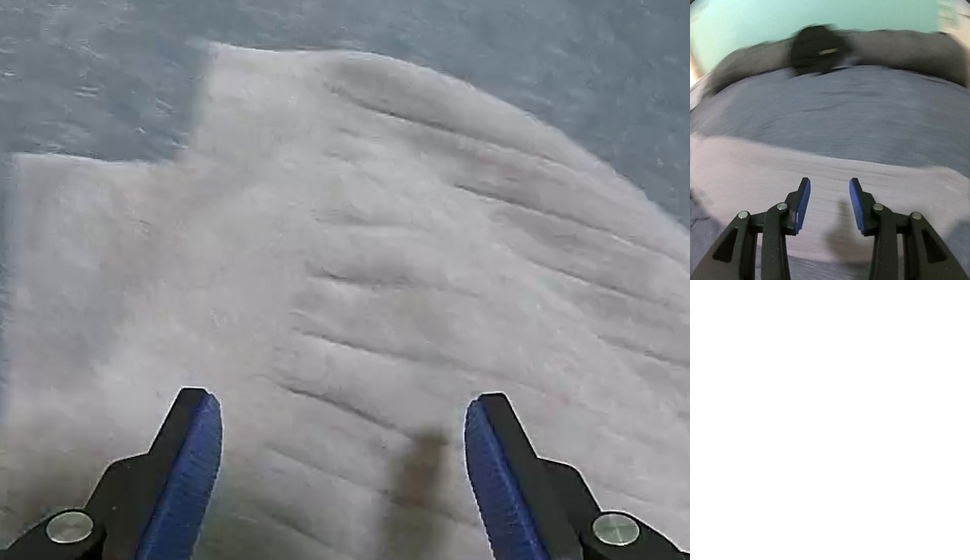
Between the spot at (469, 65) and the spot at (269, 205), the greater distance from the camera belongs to the spot at (469, 65).
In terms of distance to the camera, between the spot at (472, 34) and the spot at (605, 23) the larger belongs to the spot at (605, 23).
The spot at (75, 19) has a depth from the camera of 222 mm.
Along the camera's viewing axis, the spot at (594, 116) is 321 mm out.
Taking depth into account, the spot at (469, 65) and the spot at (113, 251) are 211 mm apart.
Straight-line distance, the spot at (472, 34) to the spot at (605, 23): 137 mm.
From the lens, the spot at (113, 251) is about 161 mm away.
